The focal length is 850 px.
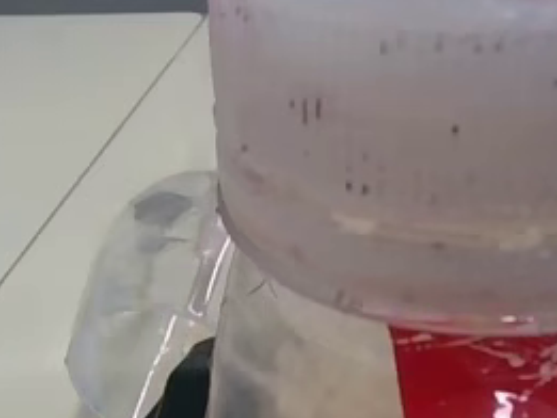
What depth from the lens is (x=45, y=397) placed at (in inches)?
12.20

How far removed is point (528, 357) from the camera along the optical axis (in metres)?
0.058

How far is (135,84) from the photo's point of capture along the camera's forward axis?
54.6cm

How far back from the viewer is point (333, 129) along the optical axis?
0.057 meters

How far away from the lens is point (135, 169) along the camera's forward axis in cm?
45.2
